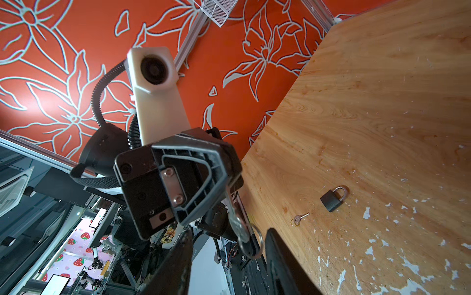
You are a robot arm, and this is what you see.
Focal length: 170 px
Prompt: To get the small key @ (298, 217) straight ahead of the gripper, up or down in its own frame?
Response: down

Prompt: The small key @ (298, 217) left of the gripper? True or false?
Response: false

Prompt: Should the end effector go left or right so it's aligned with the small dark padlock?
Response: right

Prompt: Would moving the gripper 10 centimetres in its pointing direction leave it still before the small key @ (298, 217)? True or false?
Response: true

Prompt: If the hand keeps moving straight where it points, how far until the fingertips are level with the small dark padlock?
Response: 18.6 centimetres

